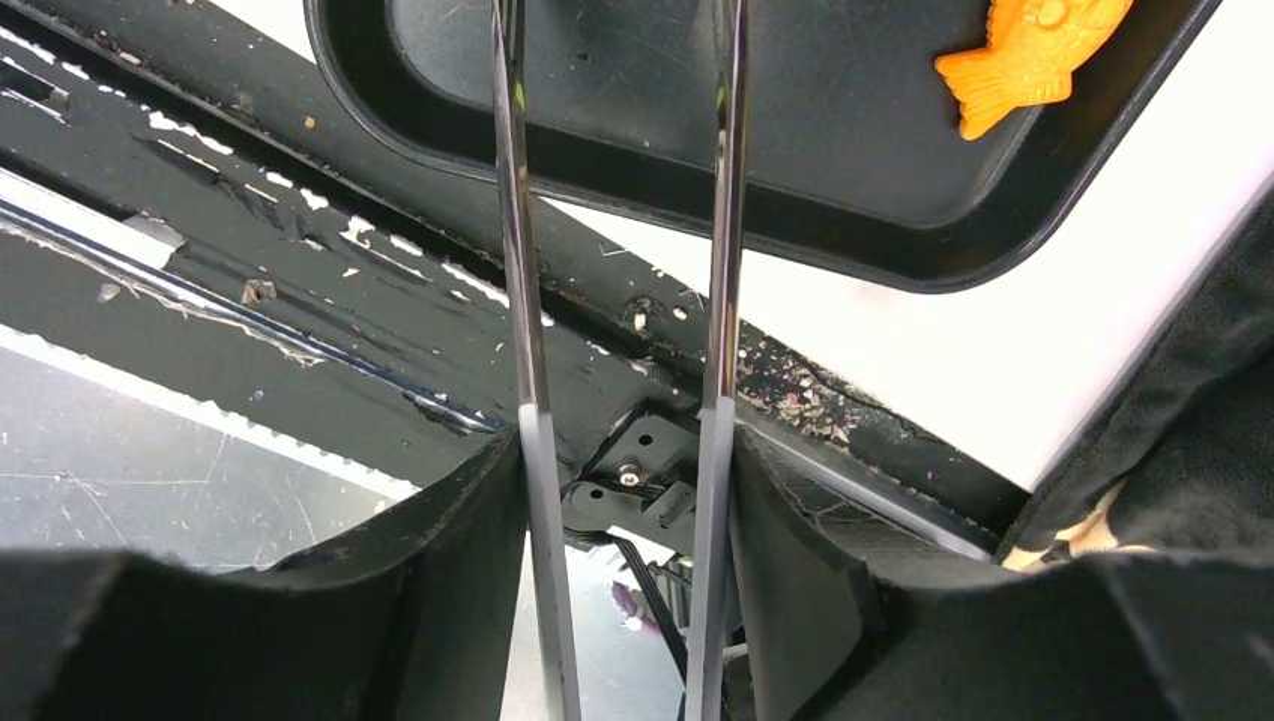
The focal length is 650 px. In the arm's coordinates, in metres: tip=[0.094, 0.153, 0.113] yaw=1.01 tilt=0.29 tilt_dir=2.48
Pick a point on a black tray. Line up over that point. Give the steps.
Black tray: at (914, 209)
Spot straight below the gripper: (621, 239)
Error right in the picture ≈ 0.107 m
Error up in the picture ≈ 0.010 m
Picture right, in the arm's axes = (cos(yaw), sin(yaw)) = (cos(1.01), sin(1.01)) = (0.532, 0.847)
Picture up, in the arm's axes = (-sin(yaw), cos(yaw)) = (-0.847, 0.532)
Move = error right × picture right + error up × picture up = 0.107 × (0.532, 0.847) + 0.010 × (-0.847, 0.532) = (0.048, 0.096) m
Target = tip + move = (0.094, 0.153) + (0.048, 0.096) = (0.142, 0.249) m
Distance to move = √(0.048² + 0.096²) = 0.107 m
Already lined up (within 0.02 m)? 0.107 ≥ 0.02, so no
